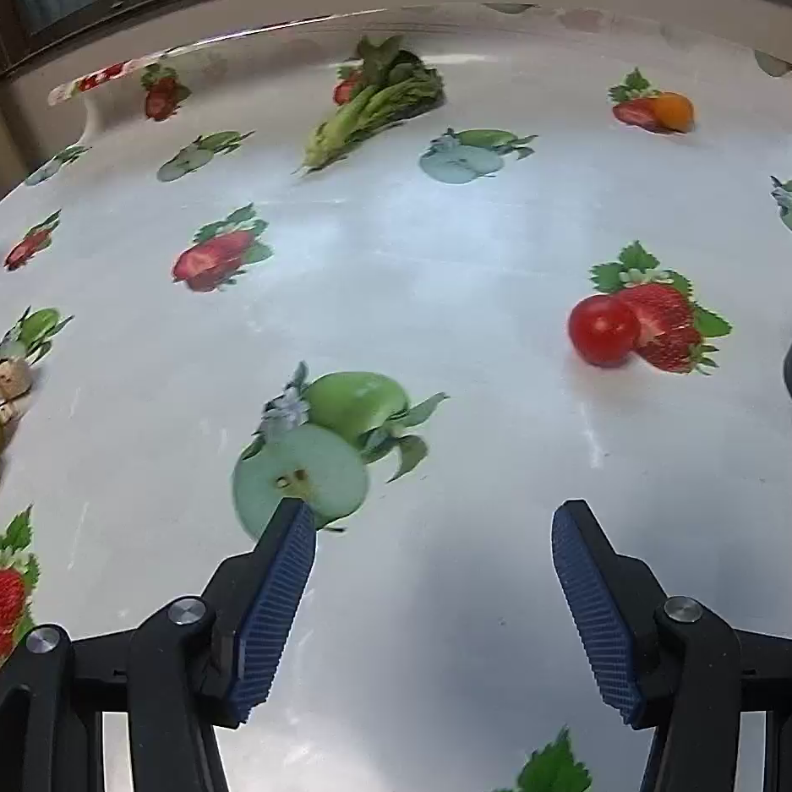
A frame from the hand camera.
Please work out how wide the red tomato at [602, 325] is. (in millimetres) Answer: Side to side, the width of the red tomato at [602, 325] is about 32 millimetres.
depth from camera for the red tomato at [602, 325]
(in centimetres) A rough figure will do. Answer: Measured from the camera, the red tomato at [602, 325] is 22 centimetres away.
